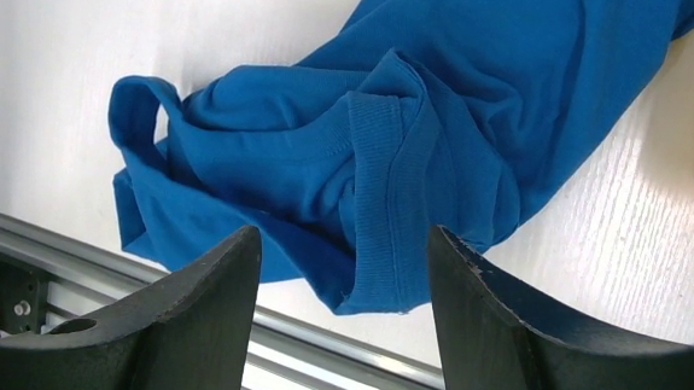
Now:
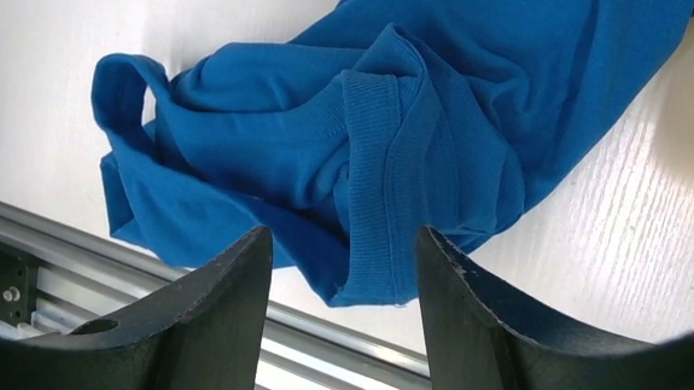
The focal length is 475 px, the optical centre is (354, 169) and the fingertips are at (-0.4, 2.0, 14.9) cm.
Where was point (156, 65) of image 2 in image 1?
[169, 86]
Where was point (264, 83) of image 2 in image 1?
[273, 103]
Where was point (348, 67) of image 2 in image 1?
[352, 88]
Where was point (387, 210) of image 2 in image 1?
[390, 222]
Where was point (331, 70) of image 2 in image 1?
[336, 91]
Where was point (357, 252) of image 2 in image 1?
[363, 262]
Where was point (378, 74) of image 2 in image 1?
[381, 95]
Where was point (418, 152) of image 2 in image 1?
[419, 168]
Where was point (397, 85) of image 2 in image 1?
[399, 105]
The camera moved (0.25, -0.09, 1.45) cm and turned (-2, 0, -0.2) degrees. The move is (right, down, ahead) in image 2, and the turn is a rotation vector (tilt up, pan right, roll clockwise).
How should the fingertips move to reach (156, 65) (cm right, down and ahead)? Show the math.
Same point in image 1: (169, 86)
Lens distortion: small, but the shift is too small to rely on once the turn is undone
Depth by eye ≈ 29.0 cm
Right of the camera = (x - centre x) × depth / focal length = (156 - 354) × 29.0 / 475 = -12.1 cm
Down from the camera = (y - centre y) × depth / focal length = (65 - 169) × 29.0 / 475 = -6.3 cm
Offset = (right, down, depth) - fingertips = (-12.1, -6.3, 29.0) - (-0.4, 2.0, 14.9) = (-11.7, -8.3, 14.1) cm
Would the fingertips close on that exact spot? no
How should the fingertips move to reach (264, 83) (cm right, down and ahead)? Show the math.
Same point in image 1: (273, 103)
Lens distortion: small
Corrected for the turn = (273, 103) rotated by (2, 0, 0.2) degrees = (273, 86)
Shift in x = 273 - 264 = 9 px, too small to triangulate
Depth by eye ≈ 27.4 cm
Right of the camera = (x - centre x) × depth / focal length = (264 - 354) × 27.4 / 475 = -5.2 cm
Down from the camera = (y - centre y) × depth / focal length = (83 - 169) × 27.4 / 475 = -5.0 cm
Offset = (right, down, depth) - fingertips = (-5.2, -5.0, 27.4) - (-0.4, 2.0, 14.9) = (-4.8, -7.0, 12.5) cm
Would the fingertips close on that exact spot? no
